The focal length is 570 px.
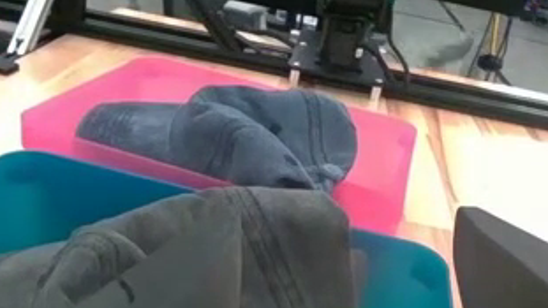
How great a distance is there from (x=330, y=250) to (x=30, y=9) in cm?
55.7

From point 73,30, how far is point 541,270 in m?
0.751

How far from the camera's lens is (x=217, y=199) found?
271 millimetres

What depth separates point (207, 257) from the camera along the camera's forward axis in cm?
8.2

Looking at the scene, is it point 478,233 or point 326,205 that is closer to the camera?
point 478,233

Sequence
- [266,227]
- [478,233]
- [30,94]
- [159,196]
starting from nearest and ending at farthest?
[478,233]
[266,227]
[159,196]
[30,94]

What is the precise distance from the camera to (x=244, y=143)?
0.344 meters

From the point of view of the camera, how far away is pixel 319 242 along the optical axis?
24.8 centimetres

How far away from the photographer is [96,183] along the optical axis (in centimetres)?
33.5

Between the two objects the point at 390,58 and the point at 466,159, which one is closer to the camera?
the point at 466,159

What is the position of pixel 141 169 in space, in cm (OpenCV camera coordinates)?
(-8.0, 0.9, 35.2)

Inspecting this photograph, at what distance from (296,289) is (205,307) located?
171 millimetres

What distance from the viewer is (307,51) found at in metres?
0.759

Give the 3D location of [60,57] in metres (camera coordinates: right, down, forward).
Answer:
(-0.244, -0.112, 0.663)

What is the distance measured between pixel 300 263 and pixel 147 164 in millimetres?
142

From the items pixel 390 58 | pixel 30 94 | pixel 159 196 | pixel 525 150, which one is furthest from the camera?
pixel 390 58

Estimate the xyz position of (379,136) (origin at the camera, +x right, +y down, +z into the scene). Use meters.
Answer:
(0.093, -0.016, 0.493)

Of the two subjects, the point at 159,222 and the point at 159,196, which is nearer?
the point at 159,222

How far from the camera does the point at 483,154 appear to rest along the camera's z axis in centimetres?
61.6

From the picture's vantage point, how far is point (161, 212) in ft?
0.863

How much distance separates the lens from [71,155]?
0.365 m

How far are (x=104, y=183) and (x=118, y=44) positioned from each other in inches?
17.39

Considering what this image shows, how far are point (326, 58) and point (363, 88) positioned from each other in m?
0.062
